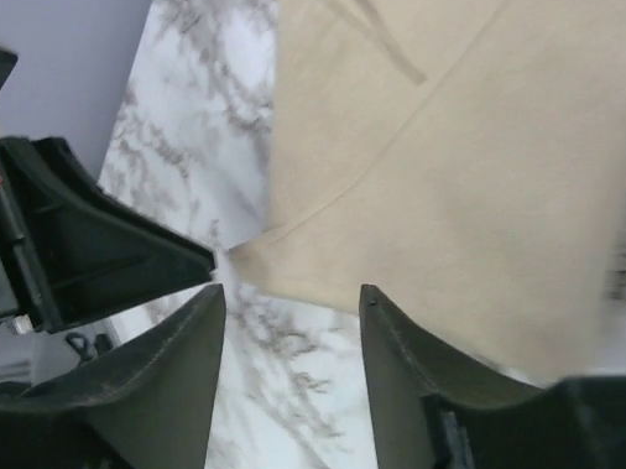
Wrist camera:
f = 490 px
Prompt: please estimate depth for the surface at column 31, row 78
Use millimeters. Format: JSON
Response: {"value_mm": 525}

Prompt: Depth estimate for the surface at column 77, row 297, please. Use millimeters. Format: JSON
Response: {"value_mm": 247}

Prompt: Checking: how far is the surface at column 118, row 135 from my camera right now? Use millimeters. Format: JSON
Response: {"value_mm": 558}

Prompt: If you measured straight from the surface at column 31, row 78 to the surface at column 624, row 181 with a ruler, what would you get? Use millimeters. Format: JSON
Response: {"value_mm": 565}

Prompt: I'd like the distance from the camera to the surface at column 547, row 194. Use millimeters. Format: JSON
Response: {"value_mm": 214}

